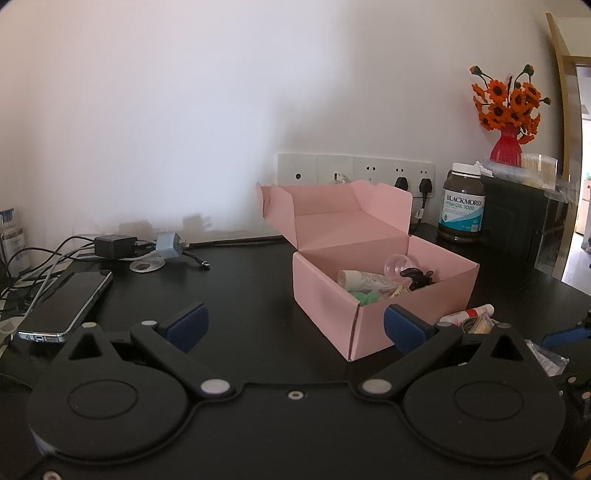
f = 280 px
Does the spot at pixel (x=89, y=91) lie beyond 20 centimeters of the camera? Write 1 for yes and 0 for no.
1
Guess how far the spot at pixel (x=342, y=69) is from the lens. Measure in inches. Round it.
20 inches
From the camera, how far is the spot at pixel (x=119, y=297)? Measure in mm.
284 millimeters
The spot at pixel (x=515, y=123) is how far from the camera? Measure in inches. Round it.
20 inches
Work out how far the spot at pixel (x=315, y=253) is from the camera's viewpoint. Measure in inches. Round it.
12 inches
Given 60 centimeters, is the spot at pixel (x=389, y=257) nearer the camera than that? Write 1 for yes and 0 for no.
1
